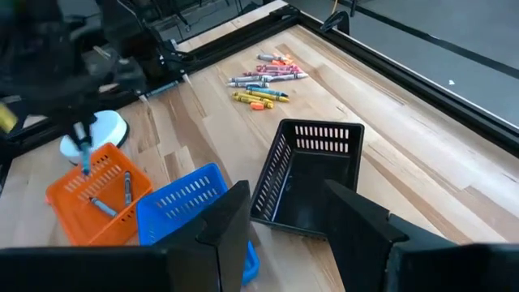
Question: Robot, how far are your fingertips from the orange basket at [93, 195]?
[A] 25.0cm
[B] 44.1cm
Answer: [B]

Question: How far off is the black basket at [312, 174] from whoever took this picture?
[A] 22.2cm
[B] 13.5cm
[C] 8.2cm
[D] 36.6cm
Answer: [D]

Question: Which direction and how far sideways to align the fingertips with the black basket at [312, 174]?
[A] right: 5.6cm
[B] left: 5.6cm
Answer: [A]

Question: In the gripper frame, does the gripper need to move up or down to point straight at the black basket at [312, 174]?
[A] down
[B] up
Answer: [A]

